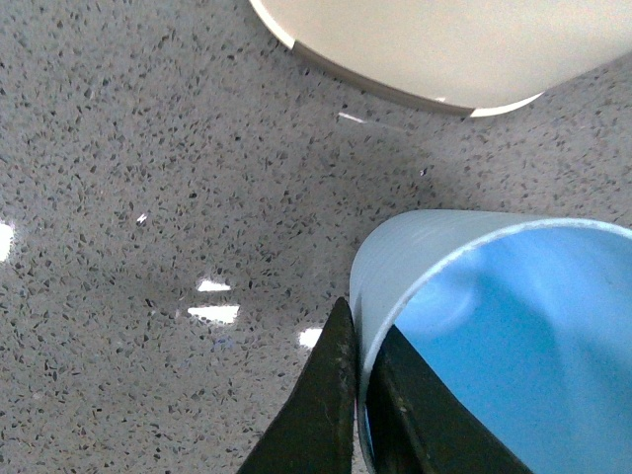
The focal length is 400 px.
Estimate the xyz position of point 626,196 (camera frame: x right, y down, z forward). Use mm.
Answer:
(146, -22, 184)

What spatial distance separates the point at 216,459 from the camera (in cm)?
16.3

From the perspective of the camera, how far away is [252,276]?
161 millimetres

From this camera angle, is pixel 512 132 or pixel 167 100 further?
pixel 512 132

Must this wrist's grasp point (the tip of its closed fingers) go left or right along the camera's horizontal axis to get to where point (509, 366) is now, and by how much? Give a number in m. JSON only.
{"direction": "right", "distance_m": 0.056}

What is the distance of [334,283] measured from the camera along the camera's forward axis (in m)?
0.166

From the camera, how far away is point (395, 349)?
0.261 ft

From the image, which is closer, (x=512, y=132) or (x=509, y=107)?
(x=509, y=107)

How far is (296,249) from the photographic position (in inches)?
6.40

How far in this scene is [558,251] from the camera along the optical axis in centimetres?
11.5

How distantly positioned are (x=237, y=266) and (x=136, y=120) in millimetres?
68

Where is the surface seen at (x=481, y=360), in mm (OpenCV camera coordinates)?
(61, 43, 143)

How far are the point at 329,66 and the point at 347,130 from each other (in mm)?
29

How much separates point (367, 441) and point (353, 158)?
0.368 feet

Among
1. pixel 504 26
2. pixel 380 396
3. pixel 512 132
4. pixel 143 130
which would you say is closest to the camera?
pixel 380 396

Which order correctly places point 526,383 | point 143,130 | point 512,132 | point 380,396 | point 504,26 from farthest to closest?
point 512,132, point 143,130, point 526,383, point 504,26, point 380,396

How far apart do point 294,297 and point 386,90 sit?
0.289 ft

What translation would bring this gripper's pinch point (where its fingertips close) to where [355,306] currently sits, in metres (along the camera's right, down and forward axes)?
(0.000, -0.002, 0.002)

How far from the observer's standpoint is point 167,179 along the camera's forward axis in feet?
0.505

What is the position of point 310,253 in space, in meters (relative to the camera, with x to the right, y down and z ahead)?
(-0.002, 0.004, 0.164)

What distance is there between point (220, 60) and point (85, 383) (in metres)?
0.138

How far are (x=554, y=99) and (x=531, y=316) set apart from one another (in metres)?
0.104

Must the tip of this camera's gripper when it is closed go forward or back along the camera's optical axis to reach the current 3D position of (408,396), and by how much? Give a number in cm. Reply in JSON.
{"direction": "back", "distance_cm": 3.5}

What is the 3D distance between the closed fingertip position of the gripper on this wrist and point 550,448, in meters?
0.068

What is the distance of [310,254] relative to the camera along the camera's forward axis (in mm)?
164

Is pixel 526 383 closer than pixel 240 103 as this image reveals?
Yes

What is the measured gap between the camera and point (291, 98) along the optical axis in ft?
0.521
